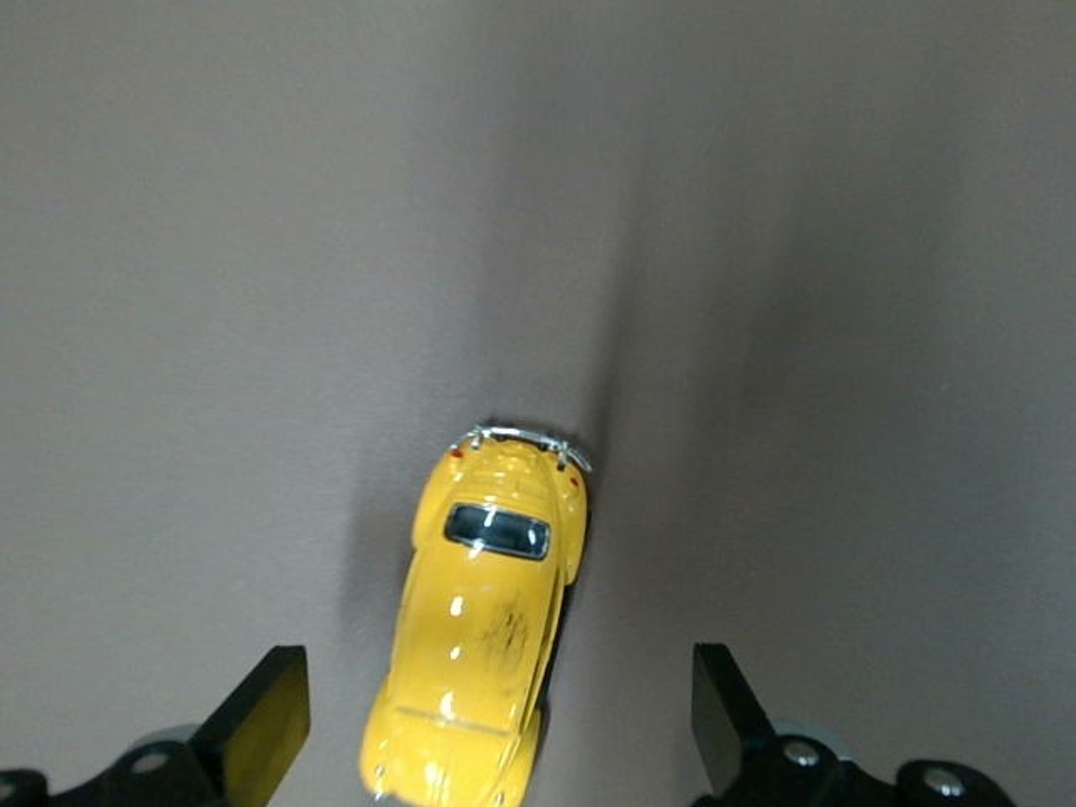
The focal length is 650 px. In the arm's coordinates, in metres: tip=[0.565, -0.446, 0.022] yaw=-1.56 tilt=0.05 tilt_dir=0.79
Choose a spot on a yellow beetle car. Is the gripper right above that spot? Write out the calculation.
Yellow beetle car: at (498, 533)
Spot straight below the gripper: (502, 655)
Error right in the image ≈ -0.001 m
Error up in the image ≈ 0.031 m
Image right, in the arm's axes = (cos(yaw), sin(yaw)) = (cos(-1.56), sin(-1.56)) = (0.011, -1.000)
Image up, in the arm's axes = (-sin(yaw), cos(yaw)) = (1.000, 0.011)
Move = error right × image right + error up × image up = -0.001 × (0.011, -1.000) + 0.031 × (1.000, 0.011) = (0.031, 0.001) m
Target = tip + move = (0.565, -0.446) + (0.031, 0.001) = (0.596, -0.445) m
Length of the move = √(0.031² + 0.001²) = 0.031 m
Lined up (within 0.02 m)? 0.031 ≥ 0.02, so no
